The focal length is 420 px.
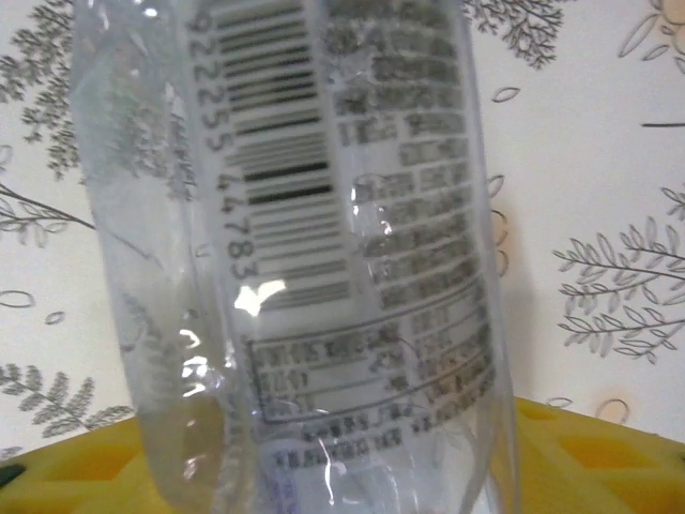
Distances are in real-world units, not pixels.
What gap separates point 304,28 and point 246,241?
33 mm

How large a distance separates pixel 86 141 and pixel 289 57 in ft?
0.17

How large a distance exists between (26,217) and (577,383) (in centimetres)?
13.1

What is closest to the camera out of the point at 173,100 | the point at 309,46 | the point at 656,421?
the point at 309,46

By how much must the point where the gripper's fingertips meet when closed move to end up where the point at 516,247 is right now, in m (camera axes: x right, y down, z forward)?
(0.037, -0.038, 0.001)

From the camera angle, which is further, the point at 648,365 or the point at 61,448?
the point at 648,365

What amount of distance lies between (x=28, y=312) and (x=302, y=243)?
7.1cm

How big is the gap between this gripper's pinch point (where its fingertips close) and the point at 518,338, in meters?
0.04

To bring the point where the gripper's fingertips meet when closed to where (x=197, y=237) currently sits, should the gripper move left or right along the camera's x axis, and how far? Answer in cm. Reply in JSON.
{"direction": "left", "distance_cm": 3.2}

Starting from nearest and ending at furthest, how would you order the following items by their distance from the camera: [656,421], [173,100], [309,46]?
[309,46]
[173,100]
[656,421]

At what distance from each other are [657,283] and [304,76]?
0.09 m

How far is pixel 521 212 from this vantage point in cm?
9.2

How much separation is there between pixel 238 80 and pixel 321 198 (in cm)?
2.1

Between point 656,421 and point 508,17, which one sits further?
point 656,421

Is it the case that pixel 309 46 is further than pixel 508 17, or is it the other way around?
pixel 508 17

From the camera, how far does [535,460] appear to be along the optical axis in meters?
0.07

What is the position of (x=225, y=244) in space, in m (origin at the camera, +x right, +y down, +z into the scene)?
(-0.018, -0.002, 0.063)

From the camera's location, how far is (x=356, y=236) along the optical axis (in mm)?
63

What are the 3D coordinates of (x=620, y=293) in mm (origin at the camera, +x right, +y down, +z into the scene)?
(65, 9, 97)

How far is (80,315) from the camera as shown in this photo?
0.09 meters

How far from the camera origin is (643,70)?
8.8 centimetres

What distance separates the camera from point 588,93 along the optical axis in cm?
8.8

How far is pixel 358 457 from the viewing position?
0.210ft

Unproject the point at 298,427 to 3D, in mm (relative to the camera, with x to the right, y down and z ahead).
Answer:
(-7, 26, 63)

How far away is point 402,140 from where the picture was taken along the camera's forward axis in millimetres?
67

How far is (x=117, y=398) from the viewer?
0.10 metres
